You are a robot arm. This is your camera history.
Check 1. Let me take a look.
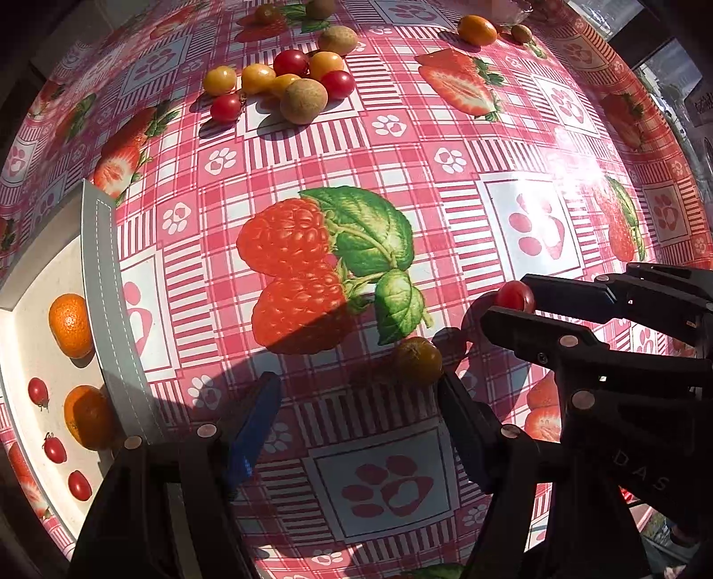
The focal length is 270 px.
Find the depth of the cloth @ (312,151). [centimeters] 13.1 cm
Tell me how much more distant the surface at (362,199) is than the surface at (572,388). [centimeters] 7.0 cm
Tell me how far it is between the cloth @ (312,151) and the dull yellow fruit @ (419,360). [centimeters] 11.9 cm
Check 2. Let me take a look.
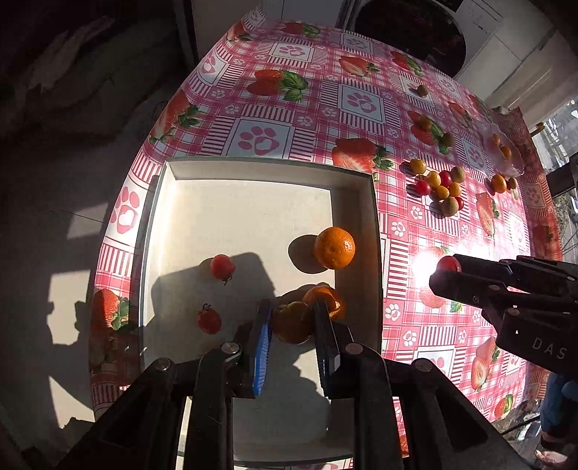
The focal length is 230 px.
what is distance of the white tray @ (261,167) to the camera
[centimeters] 21.8 cm
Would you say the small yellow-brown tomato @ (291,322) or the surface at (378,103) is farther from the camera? the surface at (378,103)
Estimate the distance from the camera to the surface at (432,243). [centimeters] 24.6 cm
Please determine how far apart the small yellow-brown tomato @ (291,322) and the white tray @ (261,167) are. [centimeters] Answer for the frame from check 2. 15.6 cm
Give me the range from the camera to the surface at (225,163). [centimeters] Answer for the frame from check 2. 20.9 cm
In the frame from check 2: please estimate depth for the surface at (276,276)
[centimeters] 21.1 cm
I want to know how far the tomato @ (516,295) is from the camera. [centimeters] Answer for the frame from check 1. 11.6 cm
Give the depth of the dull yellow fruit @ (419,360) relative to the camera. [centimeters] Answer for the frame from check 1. 11.3 cm
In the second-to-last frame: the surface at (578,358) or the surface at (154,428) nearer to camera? the surface at (578,358)
